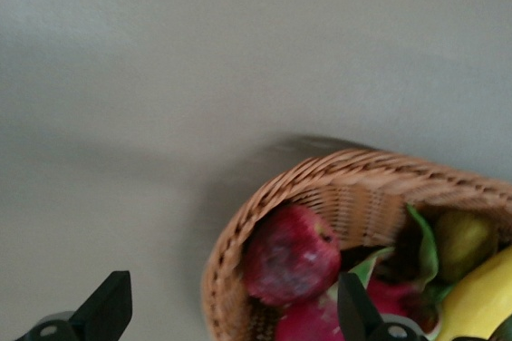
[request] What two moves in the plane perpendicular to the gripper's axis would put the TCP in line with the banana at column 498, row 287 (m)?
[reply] Shift 0.193 m to the right and 0.043 m down.
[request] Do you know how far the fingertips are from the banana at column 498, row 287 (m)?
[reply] Looks like 0.219 m.
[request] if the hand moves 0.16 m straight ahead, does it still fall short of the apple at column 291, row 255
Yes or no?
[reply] no
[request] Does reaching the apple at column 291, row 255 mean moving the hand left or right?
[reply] For the apple at column 291, row 255, it's right.
